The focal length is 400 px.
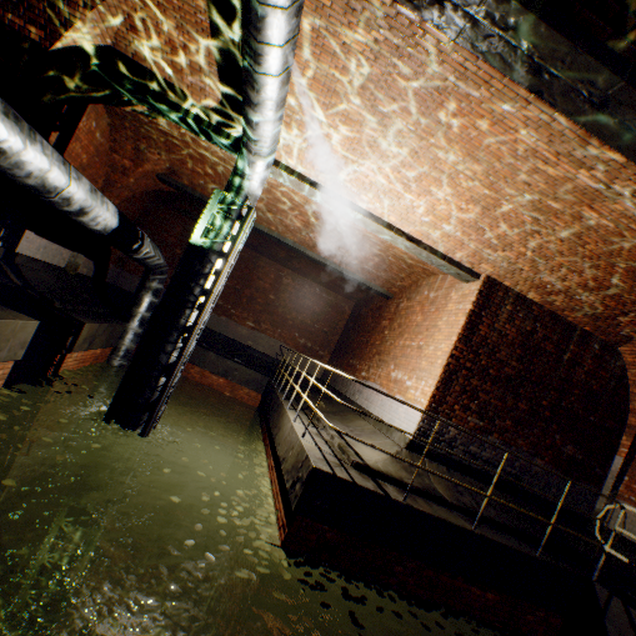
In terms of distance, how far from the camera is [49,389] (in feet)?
27.1

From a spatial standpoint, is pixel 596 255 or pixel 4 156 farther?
pixel 596 255

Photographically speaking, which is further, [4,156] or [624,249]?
[624,249]

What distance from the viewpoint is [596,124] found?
3.70 meters

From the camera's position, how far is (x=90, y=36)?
6654 millimetres

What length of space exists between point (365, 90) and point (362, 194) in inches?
92.9

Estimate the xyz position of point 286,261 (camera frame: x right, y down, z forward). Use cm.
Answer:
(-132, -230, 1709)

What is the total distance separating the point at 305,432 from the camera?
6844mm

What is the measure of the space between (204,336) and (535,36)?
49.3ft

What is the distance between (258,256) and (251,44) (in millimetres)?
13175

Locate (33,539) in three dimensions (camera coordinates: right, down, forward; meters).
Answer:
(-6.18, 4.81, 8.39)

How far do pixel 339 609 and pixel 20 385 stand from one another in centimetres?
646

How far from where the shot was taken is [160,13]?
5.88 meters

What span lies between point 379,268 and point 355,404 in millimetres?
4156

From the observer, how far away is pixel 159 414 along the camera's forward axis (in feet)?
23.2

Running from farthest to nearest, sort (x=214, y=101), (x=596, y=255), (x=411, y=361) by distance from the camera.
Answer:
1. (x=411, y=361)
2. (x=214, y=101)
3. (x=596, y=255)

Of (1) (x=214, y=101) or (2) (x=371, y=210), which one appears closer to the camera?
(1) (x=214, y=101)

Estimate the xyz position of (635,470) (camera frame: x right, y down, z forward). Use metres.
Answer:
(6.99, 3.38, 8.50)

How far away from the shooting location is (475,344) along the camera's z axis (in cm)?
832

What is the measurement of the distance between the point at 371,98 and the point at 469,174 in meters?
1.81

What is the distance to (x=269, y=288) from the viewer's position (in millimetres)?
17561

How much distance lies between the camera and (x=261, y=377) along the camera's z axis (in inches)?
594

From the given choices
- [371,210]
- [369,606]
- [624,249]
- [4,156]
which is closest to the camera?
[4,156]
